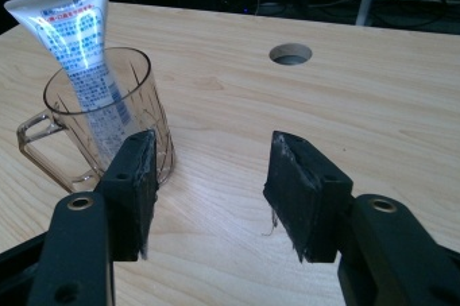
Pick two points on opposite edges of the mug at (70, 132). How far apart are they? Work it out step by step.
Real size: about 10.2 cm
Opposite edges: (19, 147), (162, 108)
Size in pixels = sqrt((162 - 19)^2 + (147 - 108)^2) = 148 px
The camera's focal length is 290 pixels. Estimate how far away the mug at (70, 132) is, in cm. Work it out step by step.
Depth = focal length * real size / size in pixels = 290 * 10.2 / 148 = 20.0 cm
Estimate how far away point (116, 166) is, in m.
0.08
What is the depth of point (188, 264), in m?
0.20
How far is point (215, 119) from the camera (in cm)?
30.0
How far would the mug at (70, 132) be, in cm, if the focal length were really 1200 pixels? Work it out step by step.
Depth = focal length * real size / size in pixels = 1200 * 10.2 / 148 = 82.7 cm
